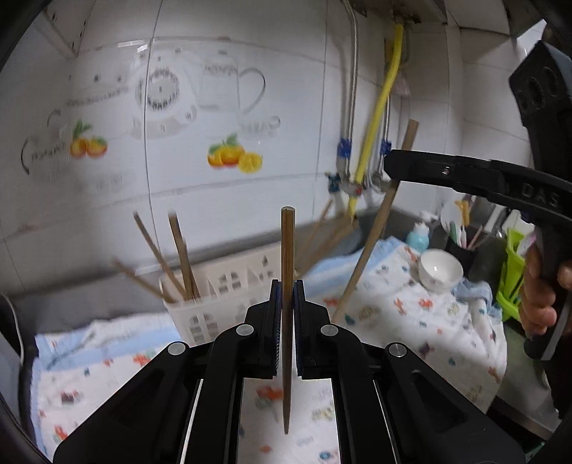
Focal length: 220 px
white slotted basket pixel = (221, 296)
spatial distance point (425, 280) to the white bowl at (441, 270) = 82 mm
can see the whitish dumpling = no
greater camera distance (point (366, 158), point (150, 181)) = point (366, 158)
